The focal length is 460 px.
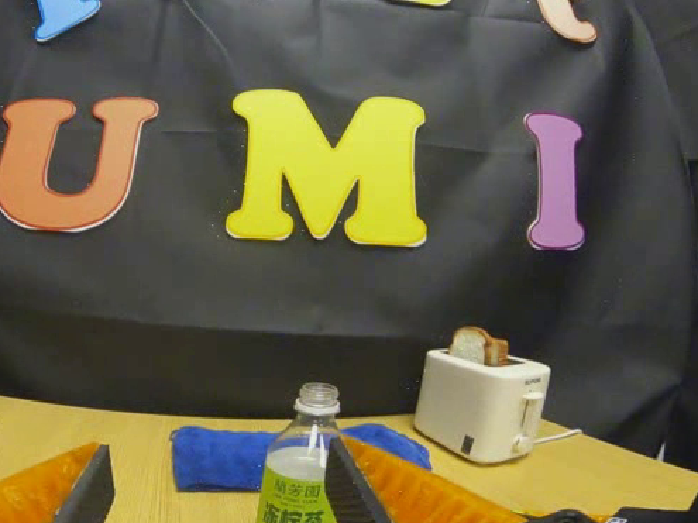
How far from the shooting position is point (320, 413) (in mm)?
251

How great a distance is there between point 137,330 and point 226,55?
0.54 metres

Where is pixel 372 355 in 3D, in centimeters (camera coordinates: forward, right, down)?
(70.3, 4.3, 16.9)

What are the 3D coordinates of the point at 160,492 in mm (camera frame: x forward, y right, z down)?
(372, -174, 274)

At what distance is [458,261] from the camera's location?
741 millimetres

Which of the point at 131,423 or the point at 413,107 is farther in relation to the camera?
the point at 413,107

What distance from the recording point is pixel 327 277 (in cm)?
67.8

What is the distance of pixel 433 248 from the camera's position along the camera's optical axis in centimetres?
73.2

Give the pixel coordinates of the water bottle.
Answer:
(294, 515)

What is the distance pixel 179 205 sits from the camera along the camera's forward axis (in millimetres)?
624

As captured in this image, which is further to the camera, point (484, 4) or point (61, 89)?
point (484, 4)

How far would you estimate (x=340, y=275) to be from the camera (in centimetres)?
68.4

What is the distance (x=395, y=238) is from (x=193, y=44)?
514 mm

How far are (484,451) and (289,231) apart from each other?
456 mm

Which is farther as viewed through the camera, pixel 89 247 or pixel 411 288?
pixel 411 288

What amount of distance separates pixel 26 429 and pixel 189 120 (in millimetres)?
582

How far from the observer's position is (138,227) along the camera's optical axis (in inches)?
23.72

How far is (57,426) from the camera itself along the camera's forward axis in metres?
0.47
